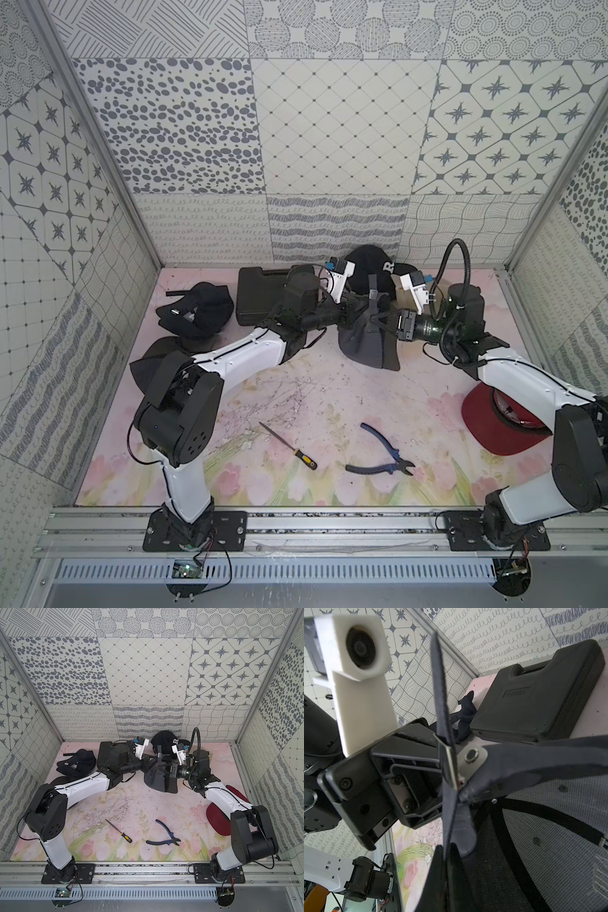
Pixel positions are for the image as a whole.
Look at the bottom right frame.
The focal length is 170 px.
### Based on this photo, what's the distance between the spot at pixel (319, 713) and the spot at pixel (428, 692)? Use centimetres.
61.8 cm

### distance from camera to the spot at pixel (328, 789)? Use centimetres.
10.3 cm

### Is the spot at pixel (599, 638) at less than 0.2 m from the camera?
No

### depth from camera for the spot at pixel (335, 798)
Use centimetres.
10.5 cm

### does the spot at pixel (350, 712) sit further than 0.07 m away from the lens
Yes

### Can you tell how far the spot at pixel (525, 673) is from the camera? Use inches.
16.9 in

